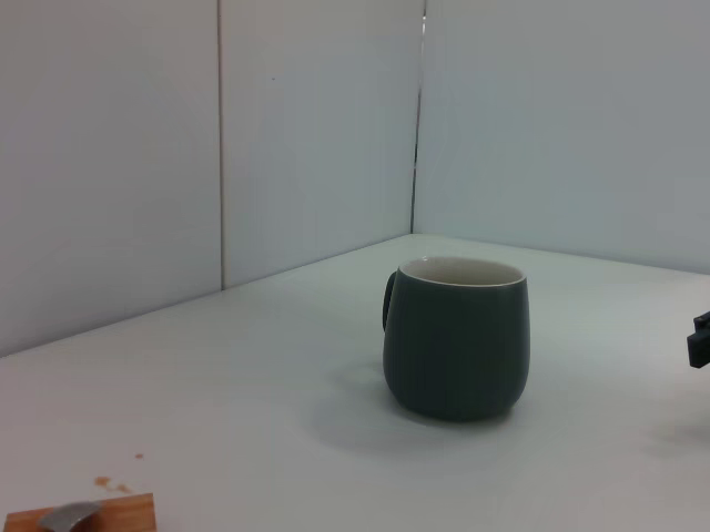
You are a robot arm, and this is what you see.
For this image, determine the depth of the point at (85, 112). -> around 51 cm
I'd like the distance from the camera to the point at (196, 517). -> around 32 cm
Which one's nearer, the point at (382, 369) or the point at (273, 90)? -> the point at (382, 369)
